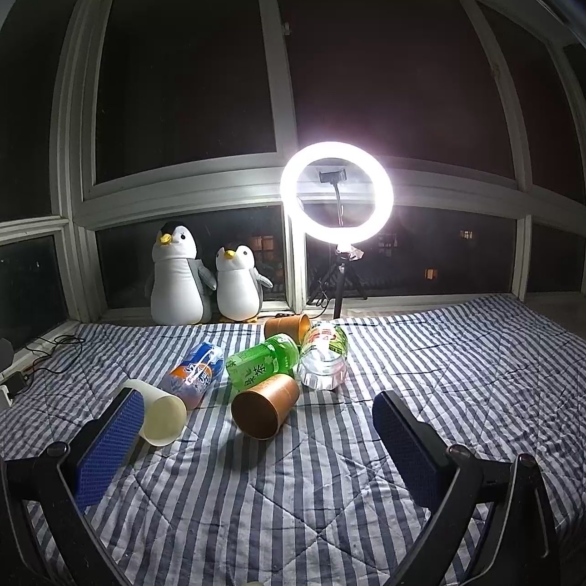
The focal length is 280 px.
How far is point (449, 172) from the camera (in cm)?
65.2
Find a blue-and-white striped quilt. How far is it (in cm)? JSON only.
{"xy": [315, 504], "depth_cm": 24.1}
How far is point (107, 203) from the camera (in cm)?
75.5
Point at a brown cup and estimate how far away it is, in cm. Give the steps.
Location: (259, 410)
Edges: (243, 390), (286, 416)
Size in pixels = √((286 - 243)² + (416 - 390)²) = 50 px
Actual size ≈ 6.4 cm
Depth = focal length × actual size / size in pixels = 280 × 6.4 / 50 = 35.8 cm
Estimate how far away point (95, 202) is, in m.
0.755
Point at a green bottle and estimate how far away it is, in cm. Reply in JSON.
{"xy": [249, 367], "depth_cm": 45.0}
